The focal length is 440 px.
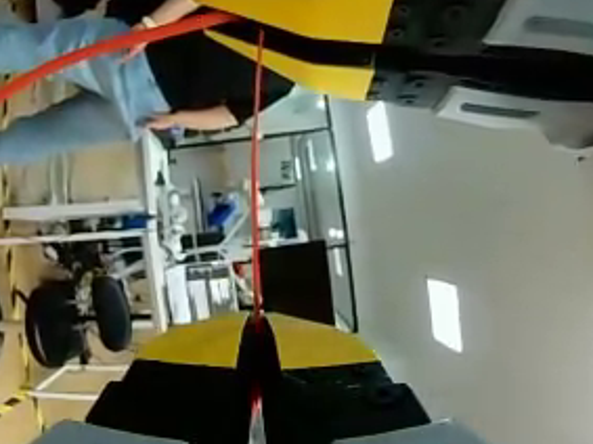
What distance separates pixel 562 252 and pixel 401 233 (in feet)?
8.113

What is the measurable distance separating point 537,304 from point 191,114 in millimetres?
2139

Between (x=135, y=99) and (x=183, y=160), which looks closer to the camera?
(x=135, y=99)

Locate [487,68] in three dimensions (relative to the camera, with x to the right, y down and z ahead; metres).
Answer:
(0.049, -0.037, 0.100)

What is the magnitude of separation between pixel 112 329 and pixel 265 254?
0.855 meters

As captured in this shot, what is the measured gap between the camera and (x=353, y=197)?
5.605 meters

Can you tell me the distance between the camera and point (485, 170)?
8.874ft

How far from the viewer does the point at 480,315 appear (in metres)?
2.987

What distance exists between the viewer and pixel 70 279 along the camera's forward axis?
7.622 feet

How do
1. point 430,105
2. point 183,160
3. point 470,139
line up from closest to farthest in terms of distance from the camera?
point 430,105 → point 470,139 → point 183,160

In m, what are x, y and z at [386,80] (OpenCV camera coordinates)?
(0.023, -0.035, 0.107)

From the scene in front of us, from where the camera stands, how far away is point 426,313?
13.326ft

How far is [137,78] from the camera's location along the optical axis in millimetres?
1276

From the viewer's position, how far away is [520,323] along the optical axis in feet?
8.106

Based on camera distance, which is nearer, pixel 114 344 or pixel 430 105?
pixel 430 105

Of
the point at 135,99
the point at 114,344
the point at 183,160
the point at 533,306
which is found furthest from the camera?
the point at 183,160

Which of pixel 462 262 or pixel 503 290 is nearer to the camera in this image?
pixel 503 290

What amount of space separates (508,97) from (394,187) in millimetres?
4451

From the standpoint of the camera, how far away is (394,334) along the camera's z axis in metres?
5.024

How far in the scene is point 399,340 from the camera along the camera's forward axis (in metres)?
4.916

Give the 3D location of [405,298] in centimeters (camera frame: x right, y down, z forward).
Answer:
(115.6, 84.5, 460.0)

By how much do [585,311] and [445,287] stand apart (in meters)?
1.736

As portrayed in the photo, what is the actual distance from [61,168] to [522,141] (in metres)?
2.686
